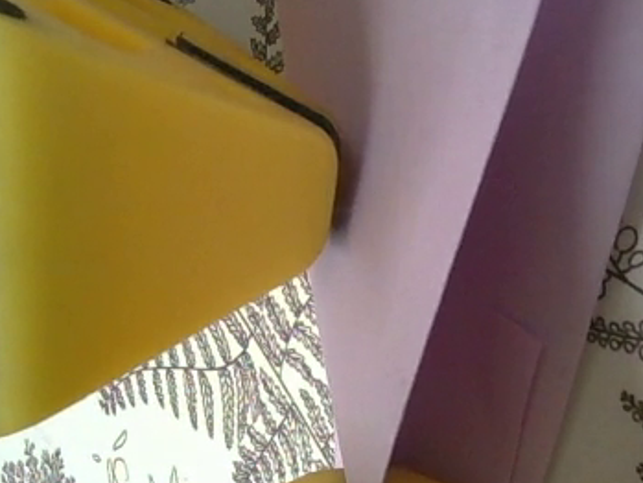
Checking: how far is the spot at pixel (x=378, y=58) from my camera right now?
3.3 inches
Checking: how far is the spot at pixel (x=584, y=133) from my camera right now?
2.8 inches
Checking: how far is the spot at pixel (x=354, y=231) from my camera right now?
3.4 inches
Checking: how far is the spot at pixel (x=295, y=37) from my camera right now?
3.8 inches
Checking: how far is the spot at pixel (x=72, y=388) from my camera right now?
2.5 inches
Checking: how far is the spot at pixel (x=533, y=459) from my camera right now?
3.1 inches
